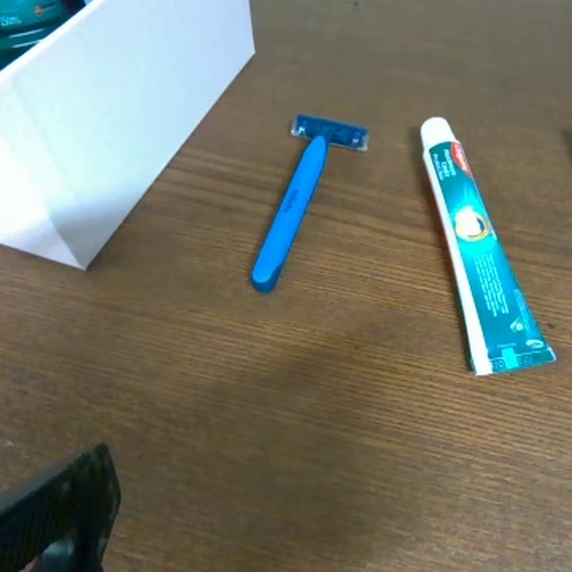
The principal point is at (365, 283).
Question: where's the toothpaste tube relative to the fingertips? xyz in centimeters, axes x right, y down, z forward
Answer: [6.0, -0.8, 12.1]

